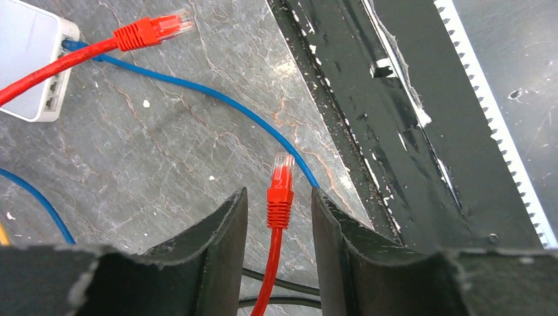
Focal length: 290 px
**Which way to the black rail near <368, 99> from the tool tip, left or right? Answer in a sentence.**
To grasp the black rail near <368, 99>, the jaws have to slide right.

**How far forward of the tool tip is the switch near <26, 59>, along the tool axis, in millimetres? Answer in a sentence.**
Looking down the gripper's axis, the fingertips are behind the switch near <26, 59> by 159 mm.

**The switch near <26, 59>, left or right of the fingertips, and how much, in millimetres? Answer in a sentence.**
The TCP must translate sideways to align with the switch near <26, 59>, by 236 mm to the left.

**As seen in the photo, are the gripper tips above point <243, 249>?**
Yes.

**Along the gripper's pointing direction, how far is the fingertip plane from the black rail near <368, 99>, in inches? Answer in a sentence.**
The remaining forward travel before the fingers are even with the black rail near <368, 99> is 5.1 in.

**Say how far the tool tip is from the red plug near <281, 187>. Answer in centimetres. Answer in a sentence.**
The red plug near <281, 187> is located 0.4 cm from the end effector's fingertips.

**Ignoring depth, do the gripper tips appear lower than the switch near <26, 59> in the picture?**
Yes.

